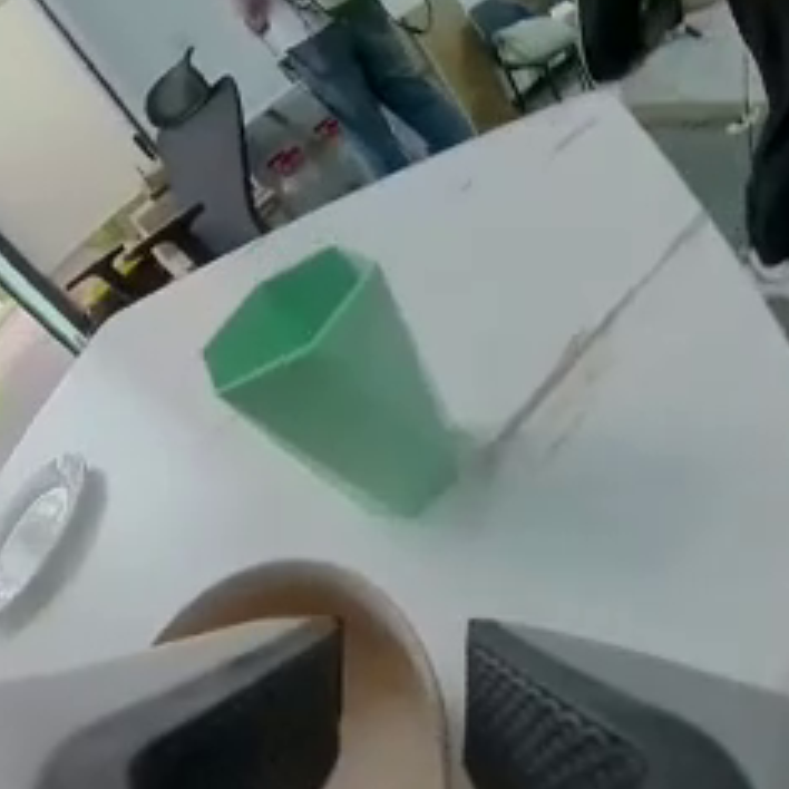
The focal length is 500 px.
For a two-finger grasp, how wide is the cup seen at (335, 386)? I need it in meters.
I'd put it at 0.054 meters.
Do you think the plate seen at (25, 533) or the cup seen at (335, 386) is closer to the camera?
Closer: the cup
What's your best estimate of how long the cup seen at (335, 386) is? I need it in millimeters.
Approximately 107 millimeters.
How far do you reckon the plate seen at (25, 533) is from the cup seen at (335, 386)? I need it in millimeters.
approx 391 millimeters
